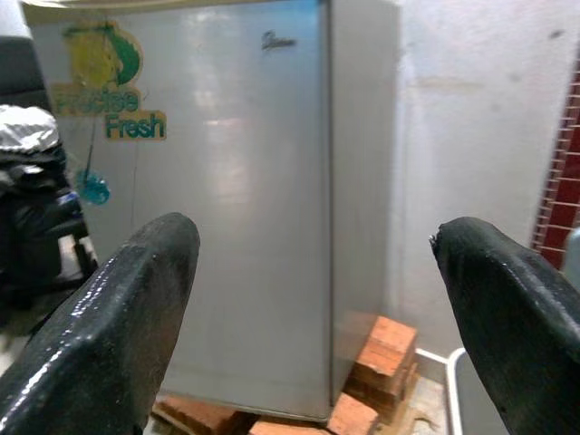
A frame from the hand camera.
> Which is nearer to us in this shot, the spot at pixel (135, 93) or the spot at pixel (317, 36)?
the spot at pixel (317, 36)
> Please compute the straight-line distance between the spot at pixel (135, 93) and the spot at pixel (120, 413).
58.2 cm
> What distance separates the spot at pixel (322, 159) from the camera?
49.8 cm
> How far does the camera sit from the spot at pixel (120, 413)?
6.4 cm
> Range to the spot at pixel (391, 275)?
97.5 cm
